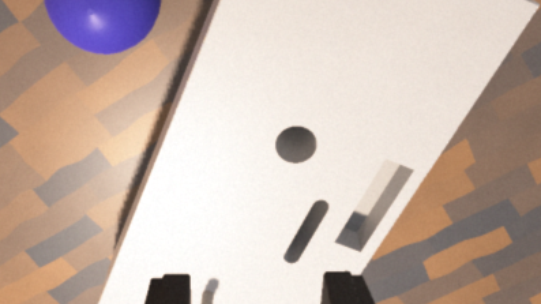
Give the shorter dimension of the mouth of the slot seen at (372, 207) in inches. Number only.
0.5
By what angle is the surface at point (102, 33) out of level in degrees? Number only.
25
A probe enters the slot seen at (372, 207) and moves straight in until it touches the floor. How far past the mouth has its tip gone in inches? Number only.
0.6
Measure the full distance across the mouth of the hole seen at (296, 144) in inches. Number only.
0.6
